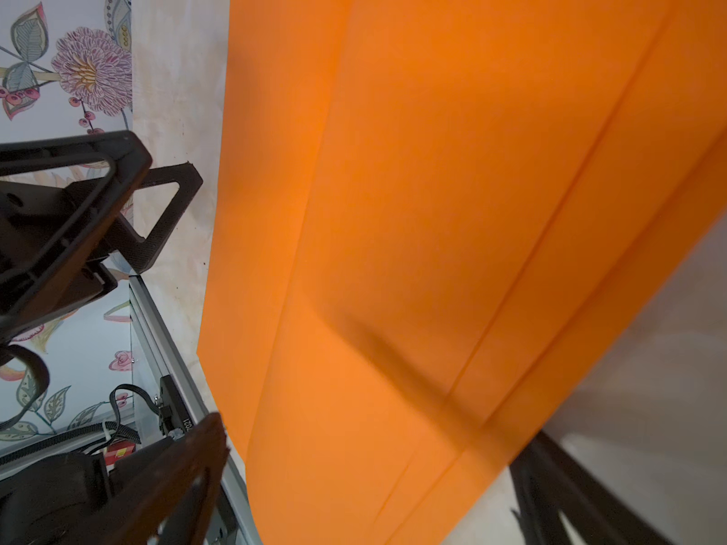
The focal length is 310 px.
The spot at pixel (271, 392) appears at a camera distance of 18 cm.
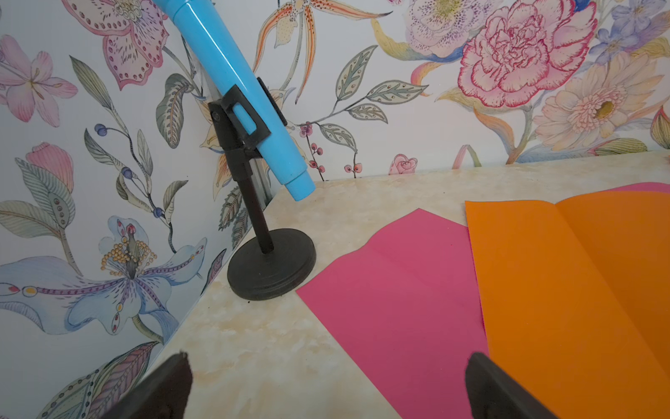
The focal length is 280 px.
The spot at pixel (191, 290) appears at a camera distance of 40 cm.
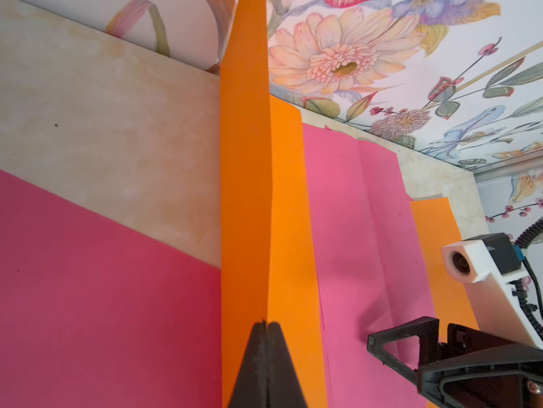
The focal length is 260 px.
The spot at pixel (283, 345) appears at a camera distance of 8 cm.
